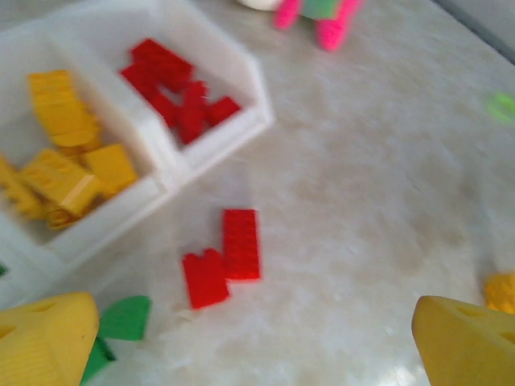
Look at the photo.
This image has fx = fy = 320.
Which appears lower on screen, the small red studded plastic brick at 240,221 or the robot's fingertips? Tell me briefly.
In the frame, the robot's fingertips appear lower than the small red studded plastic brick at 240,221.
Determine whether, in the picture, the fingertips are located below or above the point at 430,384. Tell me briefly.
The fingertips appear above the point at 430,384 in the picture.
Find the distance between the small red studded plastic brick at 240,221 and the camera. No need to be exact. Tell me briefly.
The depth is 28 centimetres.
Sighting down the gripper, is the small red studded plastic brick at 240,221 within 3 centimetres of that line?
no
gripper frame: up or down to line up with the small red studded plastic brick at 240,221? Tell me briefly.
The gripper should go down.
